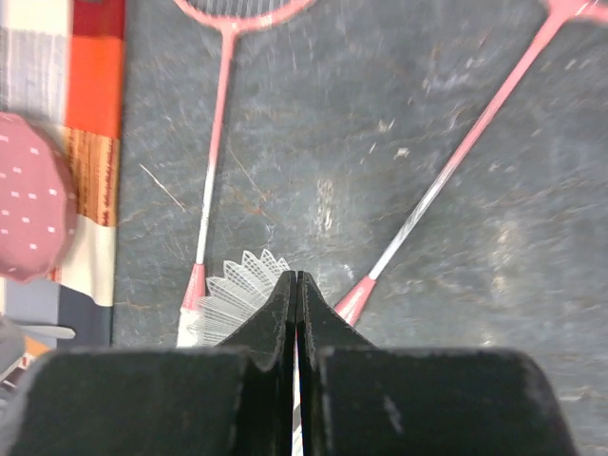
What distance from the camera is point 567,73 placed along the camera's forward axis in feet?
0.785

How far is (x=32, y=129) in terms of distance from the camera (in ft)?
1.275

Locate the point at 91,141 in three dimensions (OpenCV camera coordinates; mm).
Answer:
(-215, -90, 376)

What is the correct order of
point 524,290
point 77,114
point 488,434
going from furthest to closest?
1. point 77,114
2. point 524,290
3. point 488,434

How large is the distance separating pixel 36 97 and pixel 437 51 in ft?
1.359

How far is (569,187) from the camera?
248 millimetres

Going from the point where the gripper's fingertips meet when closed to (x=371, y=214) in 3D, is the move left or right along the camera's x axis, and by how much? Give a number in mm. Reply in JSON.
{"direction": "right", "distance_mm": 58}

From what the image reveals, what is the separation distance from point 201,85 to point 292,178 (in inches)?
4.75

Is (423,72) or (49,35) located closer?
(423,72)

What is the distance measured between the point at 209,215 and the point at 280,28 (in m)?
0.174

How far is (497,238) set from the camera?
0.268 meters

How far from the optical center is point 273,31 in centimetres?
30.4

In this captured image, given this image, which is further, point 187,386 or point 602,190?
point 602,190

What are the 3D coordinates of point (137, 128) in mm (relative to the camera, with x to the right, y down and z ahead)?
(-164, -99, 366)

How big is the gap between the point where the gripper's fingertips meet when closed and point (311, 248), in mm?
171

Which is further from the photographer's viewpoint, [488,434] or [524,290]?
[524,290]

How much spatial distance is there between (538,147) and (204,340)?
32.4 centimetres

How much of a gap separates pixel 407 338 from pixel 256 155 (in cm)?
20.0

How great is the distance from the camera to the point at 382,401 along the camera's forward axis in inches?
1.24

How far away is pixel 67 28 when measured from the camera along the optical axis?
14.76 inches

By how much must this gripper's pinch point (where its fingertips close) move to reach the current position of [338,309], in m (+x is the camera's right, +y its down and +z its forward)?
(0.032, 0.045, 0.153)

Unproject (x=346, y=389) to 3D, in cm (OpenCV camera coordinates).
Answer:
(0.4, 1.4, 3.3)

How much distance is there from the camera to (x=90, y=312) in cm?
42.5

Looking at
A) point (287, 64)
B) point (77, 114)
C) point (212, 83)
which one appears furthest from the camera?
point (77, 114)

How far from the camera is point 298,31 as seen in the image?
0.297 meters

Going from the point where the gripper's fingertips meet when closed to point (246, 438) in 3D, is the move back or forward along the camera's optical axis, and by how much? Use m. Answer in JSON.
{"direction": "back", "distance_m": 0.110}

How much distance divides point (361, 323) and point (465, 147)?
16.1cm
